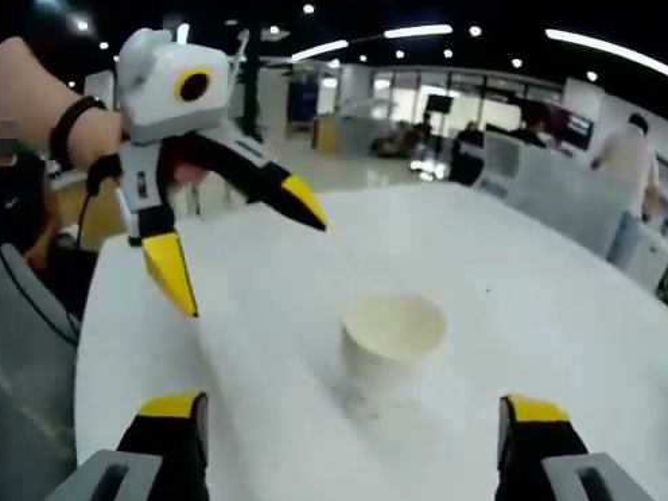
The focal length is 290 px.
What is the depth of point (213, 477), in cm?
16.5
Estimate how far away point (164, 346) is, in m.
0.269
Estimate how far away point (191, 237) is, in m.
0.491
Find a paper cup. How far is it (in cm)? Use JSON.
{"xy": [391, 331], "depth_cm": 18.6}
